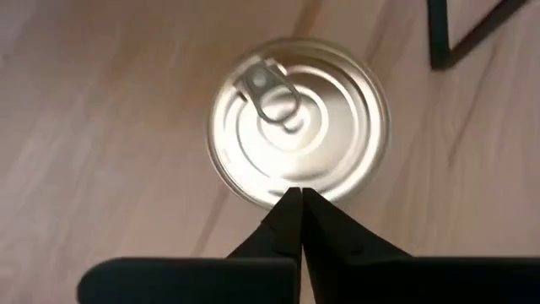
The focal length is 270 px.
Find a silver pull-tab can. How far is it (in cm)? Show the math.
Position in the image: (297, 130)
Edge pixels: (207, 128), (387, 114)
Size in the image = sqrt((387 - 207)^2 + (128 - 114)^2) = 181 px
Real size ≈ 8.9 cm
Depth = focal length * real size / size in the image = 270 * 8.9 / 181 = 13.3 cm
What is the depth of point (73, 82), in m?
0.195
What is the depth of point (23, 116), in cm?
19.4
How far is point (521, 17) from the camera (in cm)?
17.3
